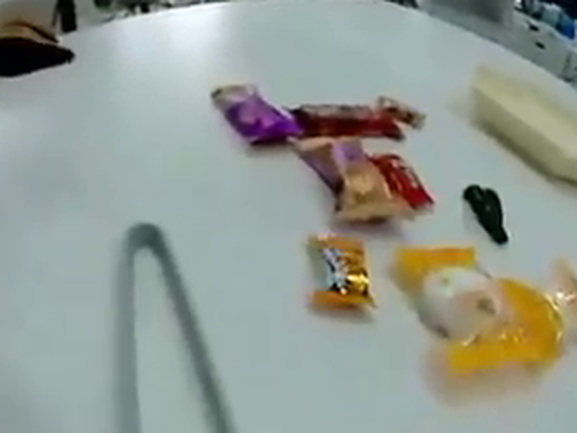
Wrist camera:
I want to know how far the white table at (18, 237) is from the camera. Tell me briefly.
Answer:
Approximately 17.5 cm.
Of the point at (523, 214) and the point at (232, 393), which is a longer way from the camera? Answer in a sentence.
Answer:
The point at (523, 214) lies farther out.
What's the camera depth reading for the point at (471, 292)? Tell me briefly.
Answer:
Somewhere near 16.3 cm.
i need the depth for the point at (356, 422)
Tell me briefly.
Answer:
Estimated at 13.2 cm.
